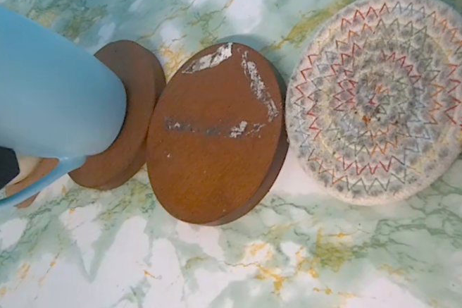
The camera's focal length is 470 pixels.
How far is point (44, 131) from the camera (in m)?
0.294
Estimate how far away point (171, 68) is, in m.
0.345
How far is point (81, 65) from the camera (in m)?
0.311
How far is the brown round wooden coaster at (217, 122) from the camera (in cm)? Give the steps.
True size ≈ 10.9 cm
Edges: (207, 48), (223, 223)
Size in pixels = √((223 - 207)² + (223 - 48)²) = 176 px
Depth = focal length × true size / size in pixels = 470 × 10.9 / 176 = 29.1 cm
